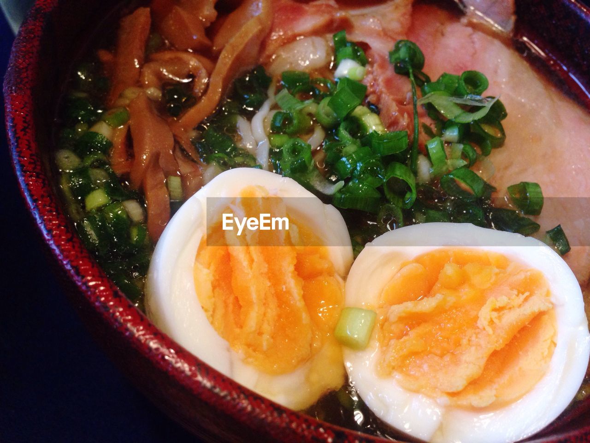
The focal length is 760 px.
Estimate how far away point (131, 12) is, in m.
0.206
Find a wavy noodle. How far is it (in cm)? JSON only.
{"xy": [262, 130], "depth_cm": 19.5}
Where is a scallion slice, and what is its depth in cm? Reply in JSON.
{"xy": [455, 108], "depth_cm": 19.7}
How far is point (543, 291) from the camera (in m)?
0.162
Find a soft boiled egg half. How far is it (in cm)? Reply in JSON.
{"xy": [255, 284], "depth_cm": 15.6}
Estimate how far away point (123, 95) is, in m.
0.192
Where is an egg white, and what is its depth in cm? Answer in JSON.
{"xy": [183, 290], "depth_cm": 15.4}
